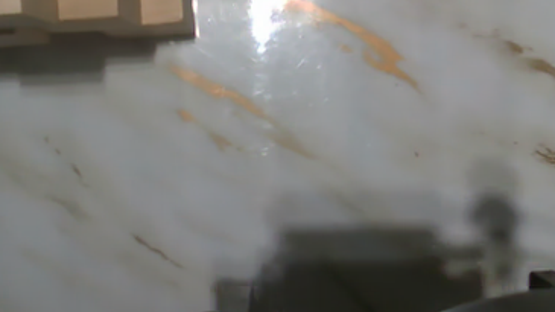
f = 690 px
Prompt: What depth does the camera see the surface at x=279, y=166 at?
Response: 16.9 inches.

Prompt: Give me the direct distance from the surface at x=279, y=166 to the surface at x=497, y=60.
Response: 5.9 inches.

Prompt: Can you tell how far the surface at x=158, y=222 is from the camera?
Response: 16.9 inches.

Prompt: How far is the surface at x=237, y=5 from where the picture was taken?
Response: 16.6 inches.

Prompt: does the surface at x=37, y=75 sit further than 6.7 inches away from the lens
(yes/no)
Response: Yes.

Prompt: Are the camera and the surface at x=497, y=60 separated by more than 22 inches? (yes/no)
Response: No.

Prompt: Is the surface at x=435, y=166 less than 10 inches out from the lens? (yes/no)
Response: No.

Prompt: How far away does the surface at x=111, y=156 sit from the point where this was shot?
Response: 16.8 inches.

